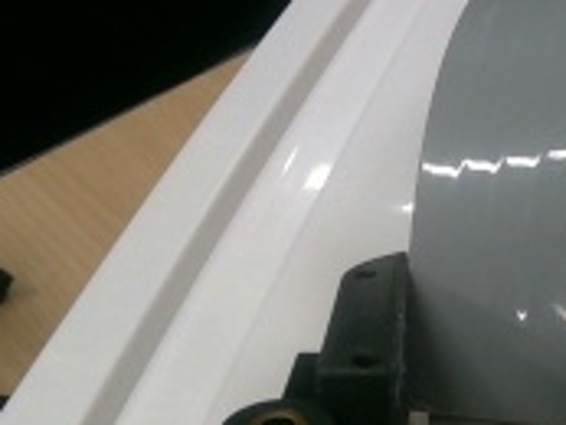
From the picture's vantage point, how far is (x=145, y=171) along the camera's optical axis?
52.7 cm

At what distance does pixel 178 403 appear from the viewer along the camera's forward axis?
0.117m

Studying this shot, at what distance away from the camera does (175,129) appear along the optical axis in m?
0.563

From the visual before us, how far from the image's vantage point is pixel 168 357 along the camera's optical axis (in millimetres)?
126

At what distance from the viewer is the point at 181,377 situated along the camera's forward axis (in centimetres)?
12.2

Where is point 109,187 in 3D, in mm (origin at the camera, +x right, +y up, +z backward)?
(-115, 15, -520)

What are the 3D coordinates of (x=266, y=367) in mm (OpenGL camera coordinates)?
(-2, -26, -117)

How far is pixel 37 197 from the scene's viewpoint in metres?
0.528

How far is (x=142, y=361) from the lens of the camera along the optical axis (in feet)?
0.412

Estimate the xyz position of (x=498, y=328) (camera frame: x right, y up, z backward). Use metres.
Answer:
(0.026, -0.014, -0.081)

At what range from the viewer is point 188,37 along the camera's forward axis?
0.745m

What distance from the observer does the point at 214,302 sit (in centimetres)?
13.4
